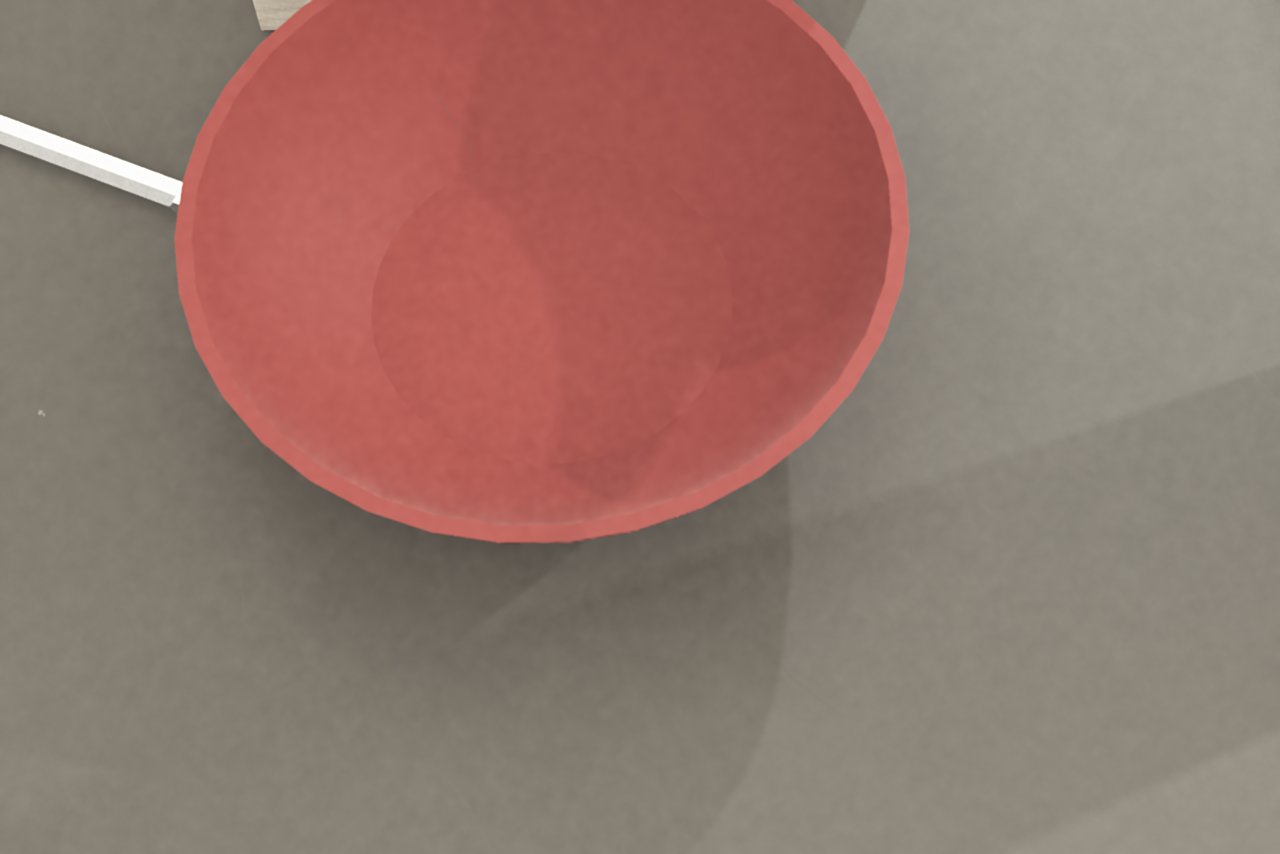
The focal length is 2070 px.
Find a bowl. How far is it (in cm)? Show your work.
Position in the image: (541, 253)
Edge pixels: (177, 271), (903, 271)
Size in the image = 903 - 177 = 726 px
Actual size ≈ 12.6 cm
Distance = focal length * actual size / size in the image = 2070 * 12.6 / 726 = 35.9 cm
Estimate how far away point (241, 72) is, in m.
0.379
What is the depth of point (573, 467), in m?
0.375
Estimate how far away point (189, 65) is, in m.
0.425
